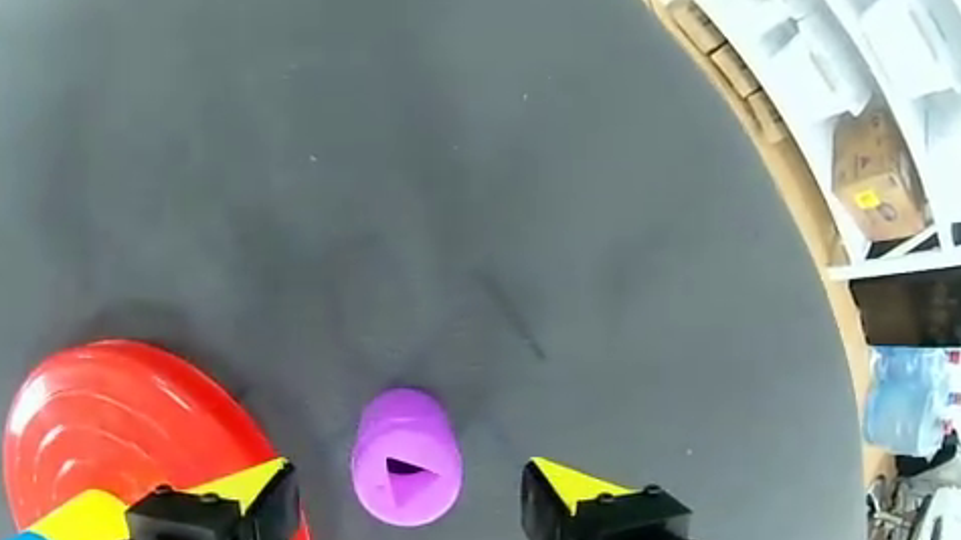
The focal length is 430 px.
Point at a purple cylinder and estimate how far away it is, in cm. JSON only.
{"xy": [407, 470], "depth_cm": 12.1}
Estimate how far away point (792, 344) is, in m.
0.19
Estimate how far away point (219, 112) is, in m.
0.17
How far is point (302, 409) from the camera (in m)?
0.17
